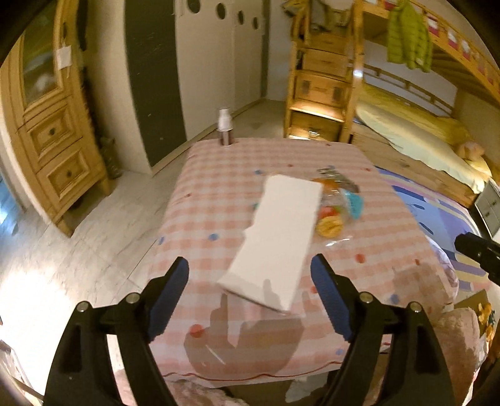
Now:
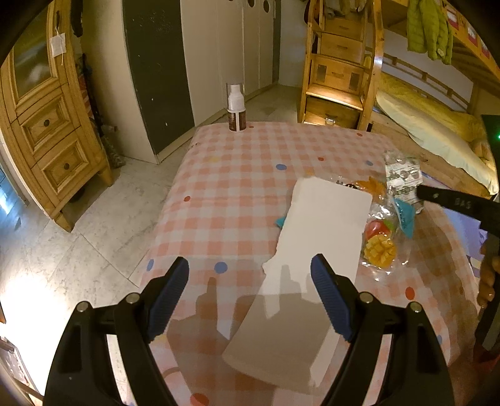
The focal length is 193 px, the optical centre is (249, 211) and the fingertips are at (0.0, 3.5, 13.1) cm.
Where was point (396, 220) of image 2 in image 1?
[345, 206]
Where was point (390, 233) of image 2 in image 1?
[340, 215]
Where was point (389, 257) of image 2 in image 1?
[337, 231]
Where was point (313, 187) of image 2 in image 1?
[277, 184]
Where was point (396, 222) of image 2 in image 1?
[345, 207]
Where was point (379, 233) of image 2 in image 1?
[331, 215]
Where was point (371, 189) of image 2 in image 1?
[323, 182]
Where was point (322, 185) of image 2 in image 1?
[284, 182]
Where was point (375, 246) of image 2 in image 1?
[326, 223]
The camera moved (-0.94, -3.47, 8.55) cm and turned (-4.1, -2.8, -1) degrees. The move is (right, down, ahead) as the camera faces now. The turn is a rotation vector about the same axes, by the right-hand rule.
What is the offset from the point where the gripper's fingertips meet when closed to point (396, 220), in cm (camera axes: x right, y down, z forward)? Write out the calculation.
Match in image 1: (345, 206)
Lens distortion: too large to triangulate
Depth ≈ 16.9 cm
Right of the camera ≈ 16.4 cm
Down from the camera ≈ 1.1 cm
Offset = (right, down, depth) − fingertips = (16.4, 1.1, 16.9) − (0.0, 3.5, 13.1) = (16.4, -2.4, 3.8) cm
Would closing now pinch that exact spot? no
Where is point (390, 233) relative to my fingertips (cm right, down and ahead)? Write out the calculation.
Match in image 1: (340, 215)
Lens distortion: too large to triangulate
Depth ≈ 16.5 cm
Right of the camera ≈ 15.2 cm
Down from the camera ≈ 2.4 cm
Offset = (right, down, depth) − fingertips = (15.2, 2.4, 16.5) − (0.0, 3.5, 13.1) = (15.2, -1.1, 3.4) cm
Would closing now pinch that exact spot? no
